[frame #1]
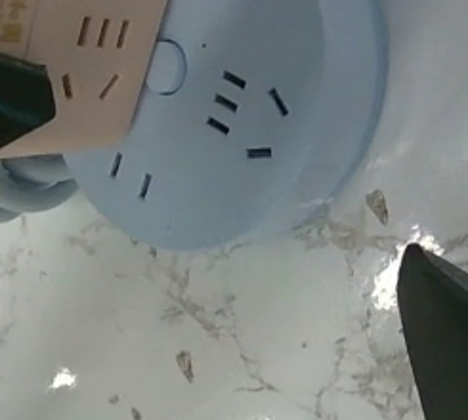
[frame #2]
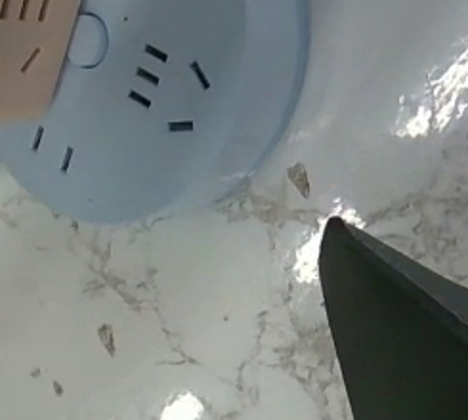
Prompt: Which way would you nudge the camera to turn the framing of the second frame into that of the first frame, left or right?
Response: left

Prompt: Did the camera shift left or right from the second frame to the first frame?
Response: left

